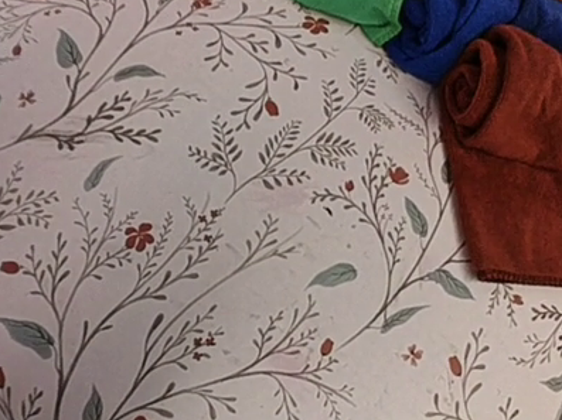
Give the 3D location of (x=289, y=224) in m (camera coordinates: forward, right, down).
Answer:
(0.235, 0.004, 0.007)

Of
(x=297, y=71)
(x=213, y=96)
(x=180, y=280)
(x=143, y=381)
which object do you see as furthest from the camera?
(x=297, y=71)

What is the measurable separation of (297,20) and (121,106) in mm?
129

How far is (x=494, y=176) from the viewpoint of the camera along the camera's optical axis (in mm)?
275

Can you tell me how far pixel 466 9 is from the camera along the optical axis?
257 millimetres

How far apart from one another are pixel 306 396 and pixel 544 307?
156 millimetres

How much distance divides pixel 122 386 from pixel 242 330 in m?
0.058

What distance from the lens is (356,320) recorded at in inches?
8.75

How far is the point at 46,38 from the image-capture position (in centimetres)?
24.7

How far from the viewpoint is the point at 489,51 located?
244 mm

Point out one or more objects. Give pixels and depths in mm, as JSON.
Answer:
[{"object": "brown towel", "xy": [537, 143], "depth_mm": 271}]

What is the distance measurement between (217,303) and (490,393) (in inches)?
5.83

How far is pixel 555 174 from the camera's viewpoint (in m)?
0.291

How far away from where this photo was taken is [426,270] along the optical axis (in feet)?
0.797

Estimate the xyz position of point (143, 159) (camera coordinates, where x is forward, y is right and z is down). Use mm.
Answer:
(231, -67, -26)

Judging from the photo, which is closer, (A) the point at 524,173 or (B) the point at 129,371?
(B) the point at 129,371

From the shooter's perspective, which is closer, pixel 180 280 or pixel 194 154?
pixel 180 280

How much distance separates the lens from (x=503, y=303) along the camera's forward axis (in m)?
0.247
